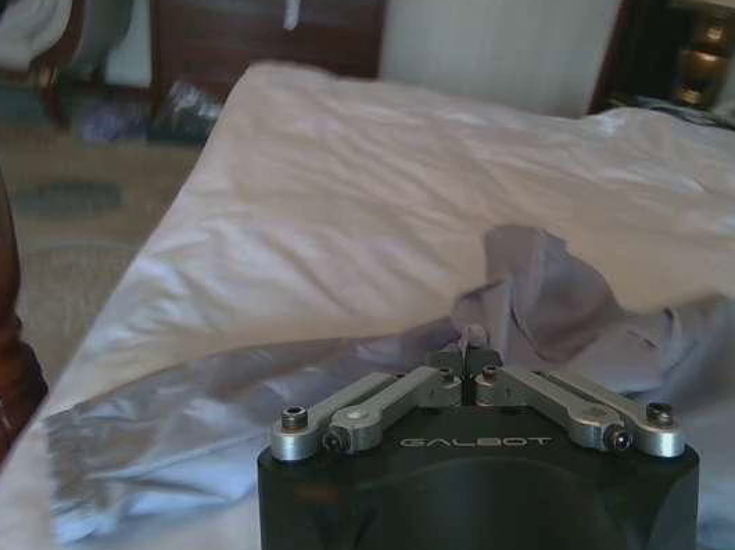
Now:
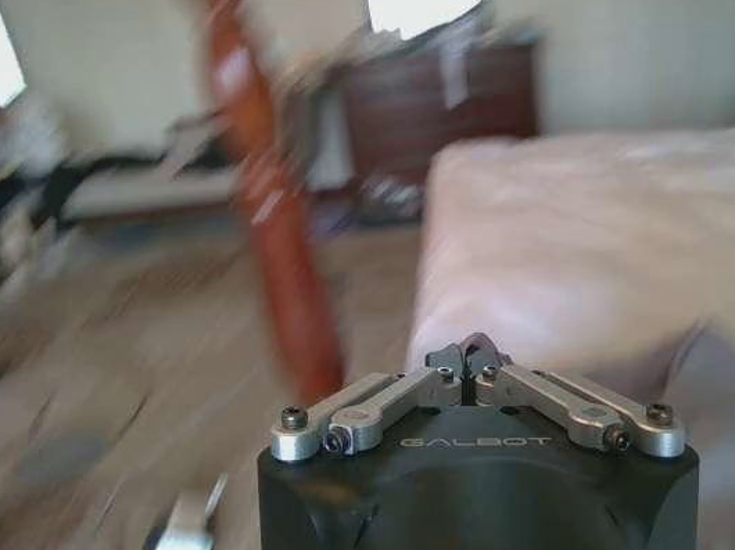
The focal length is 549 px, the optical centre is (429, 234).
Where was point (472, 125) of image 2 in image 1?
[306, 53]
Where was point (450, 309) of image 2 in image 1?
[185, 242]
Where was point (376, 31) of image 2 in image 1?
out of view
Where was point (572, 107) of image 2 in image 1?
[414, 62]
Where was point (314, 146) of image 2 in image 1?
[114, 29]
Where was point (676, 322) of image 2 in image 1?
[440, 296]
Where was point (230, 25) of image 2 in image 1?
out of view
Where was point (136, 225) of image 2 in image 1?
out of view
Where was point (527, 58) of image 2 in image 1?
out of view
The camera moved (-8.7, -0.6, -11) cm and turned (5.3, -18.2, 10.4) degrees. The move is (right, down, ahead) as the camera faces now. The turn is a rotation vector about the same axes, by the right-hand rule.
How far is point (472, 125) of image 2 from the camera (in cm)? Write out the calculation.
In image 1: (306, 53)
Lens distortion: small
With the camera's turn undone = (306, 53) rotated by (-5.3, 18.2, -10.4) degrees = (458, 120)
Disparity in x = 458 − 472 = -14 px
Pixels from centre = 458 − 429 = 29 px
Depth = (focal length × move right − pixels from centre × move ahead) / disparity = (549 × (-8.7) − 29 × (-11)) / (-14) = (-4776.3 − (-319)) / (-14) = -4457.3 / (-14) = 318.4 cm
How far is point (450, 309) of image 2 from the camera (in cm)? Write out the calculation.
In image 1: (185, 242)
Lens distortion: small
With the camera's turn undone = (185, 242) rotated by (-5.3, 18.2, -10.4) degrees = (381, 316)
Disparity in x = 381 − 450 = -69 px
Pixels from centre = 381 − 429 = -48 px
Depth = (focal length × move right − pixels from centre × move ahead) / disparity = (549 × (-8.7) − (-48) × (-11)) / (-69) = (-4776.3 − 528) / (-69) = -5304.3 / (-69) = 76.9 cm
